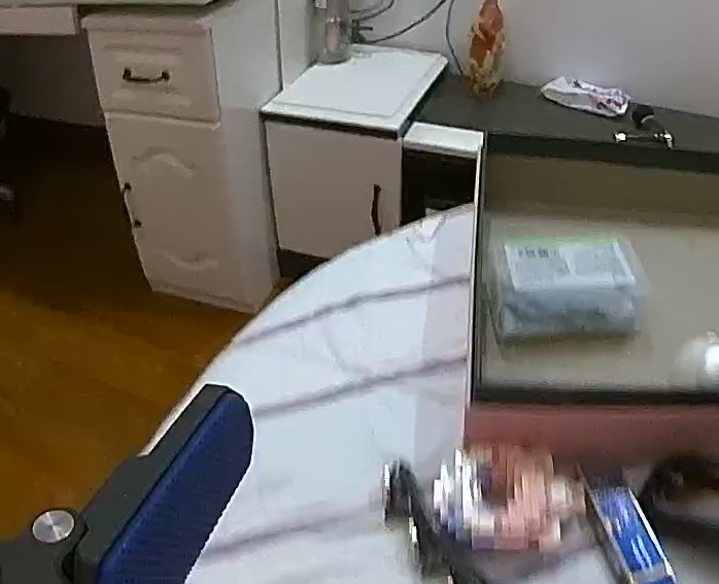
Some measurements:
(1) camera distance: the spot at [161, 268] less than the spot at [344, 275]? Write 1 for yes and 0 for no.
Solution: 0
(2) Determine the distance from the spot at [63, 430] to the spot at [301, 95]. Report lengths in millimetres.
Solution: 861
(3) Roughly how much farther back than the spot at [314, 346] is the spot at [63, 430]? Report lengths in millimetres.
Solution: 838
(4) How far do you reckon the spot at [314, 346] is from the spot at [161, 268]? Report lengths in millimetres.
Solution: 1168
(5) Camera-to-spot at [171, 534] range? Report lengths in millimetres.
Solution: 88
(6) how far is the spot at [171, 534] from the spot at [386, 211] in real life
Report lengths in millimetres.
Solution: 1234
